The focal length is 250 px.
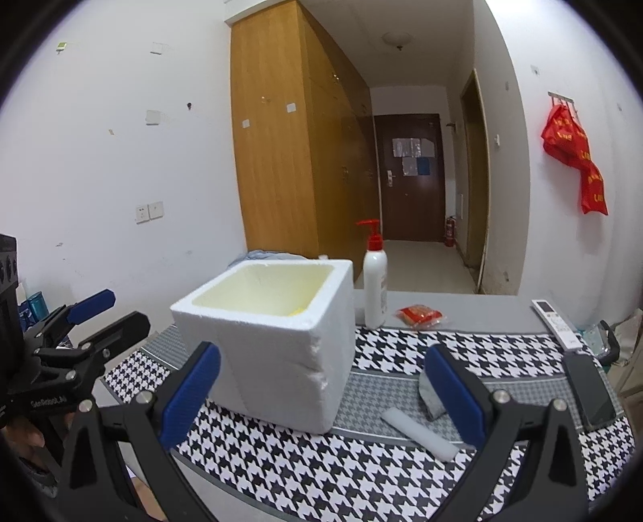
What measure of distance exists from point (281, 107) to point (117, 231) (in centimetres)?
119.9

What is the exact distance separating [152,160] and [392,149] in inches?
131.01

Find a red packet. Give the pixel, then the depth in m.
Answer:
[420, 315], 0.432 m

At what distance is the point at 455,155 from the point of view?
2.82 meters

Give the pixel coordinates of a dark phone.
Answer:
(588, 392)

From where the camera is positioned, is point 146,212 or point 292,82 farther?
point 292,82

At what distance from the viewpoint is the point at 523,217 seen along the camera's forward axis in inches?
39.34

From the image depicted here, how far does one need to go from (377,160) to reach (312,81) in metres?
2.40

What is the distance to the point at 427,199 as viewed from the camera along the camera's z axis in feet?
11.13

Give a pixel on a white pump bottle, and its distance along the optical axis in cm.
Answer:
(375, 289), 41.9 cm

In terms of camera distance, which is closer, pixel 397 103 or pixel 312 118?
pixel 312 118

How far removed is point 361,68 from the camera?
91.76 inches

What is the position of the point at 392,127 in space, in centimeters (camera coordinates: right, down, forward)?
(108.0, -222.5, 317.0)

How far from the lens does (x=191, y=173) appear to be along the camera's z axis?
1.22 meters

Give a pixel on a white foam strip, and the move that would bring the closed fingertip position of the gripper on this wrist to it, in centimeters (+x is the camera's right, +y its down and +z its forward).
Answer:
[418,433], offset (10.8, 14.6, 9.2)

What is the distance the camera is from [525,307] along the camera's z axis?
1.379ft

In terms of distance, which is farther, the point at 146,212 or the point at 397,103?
the point at 397,103

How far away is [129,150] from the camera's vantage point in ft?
2.66

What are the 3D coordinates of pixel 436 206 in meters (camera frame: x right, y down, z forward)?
(1.744, -1.015, 3.383)

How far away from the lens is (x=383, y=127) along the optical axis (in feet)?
10.59

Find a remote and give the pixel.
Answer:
(556,323)

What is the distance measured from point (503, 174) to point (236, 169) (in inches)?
73.66
